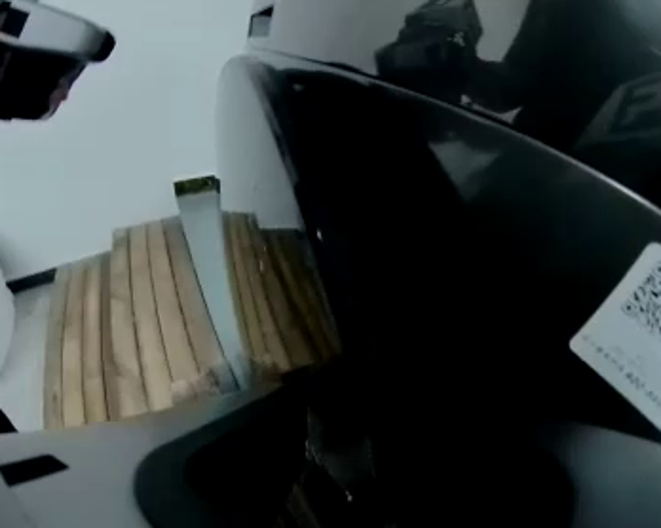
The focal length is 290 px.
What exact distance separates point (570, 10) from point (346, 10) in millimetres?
102

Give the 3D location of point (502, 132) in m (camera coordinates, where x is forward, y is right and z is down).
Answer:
(0.073, 0.052, -0.040)

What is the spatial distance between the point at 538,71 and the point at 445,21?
0.04 metres

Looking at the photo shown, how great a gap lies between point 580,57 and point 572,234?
0.151 ft

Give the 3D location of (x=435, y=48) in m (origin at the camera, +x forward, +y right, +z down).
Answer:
(0.071, 0.031, -0.066)

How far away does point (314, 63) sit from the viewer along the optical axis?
0.442 feet

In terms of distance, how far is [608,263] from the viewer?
0.149 feet

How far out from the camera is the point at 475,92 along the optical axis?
6.5 centimetres

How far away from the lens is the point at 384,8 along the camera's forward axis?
0.08 m

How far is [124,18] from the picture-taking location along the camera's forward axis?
0.34 meters

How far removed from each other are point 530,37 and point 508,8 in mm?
11

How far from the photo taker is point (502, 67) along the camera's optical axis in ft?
0.18

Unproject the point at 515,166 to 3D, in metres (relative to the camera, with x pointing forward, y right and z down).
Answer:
(0.069, 0.053, -0.028)

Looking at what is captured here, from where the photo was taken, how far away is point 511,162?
0.07 metres

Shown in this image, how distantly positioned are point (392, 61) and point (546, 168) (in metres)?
0.07

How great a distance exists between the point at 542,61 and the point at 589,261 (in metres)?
0.05

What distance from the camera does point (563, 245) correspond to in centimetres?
6.5

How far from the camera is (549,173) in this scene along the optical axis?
0.217 ft
